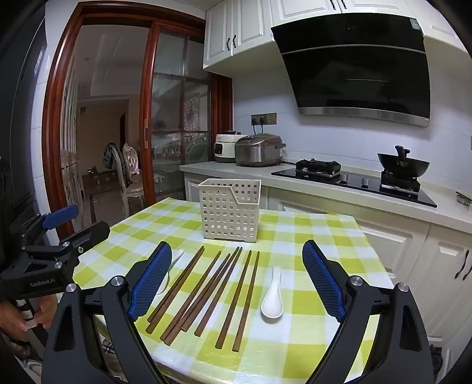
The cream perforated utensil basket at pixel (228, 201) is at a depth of 43.4 centimetres.
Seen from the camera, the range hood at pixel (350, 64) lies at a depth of 65.6 centimetres.
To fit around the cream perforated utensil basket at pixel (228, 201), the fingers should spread 14.5 centimetres.
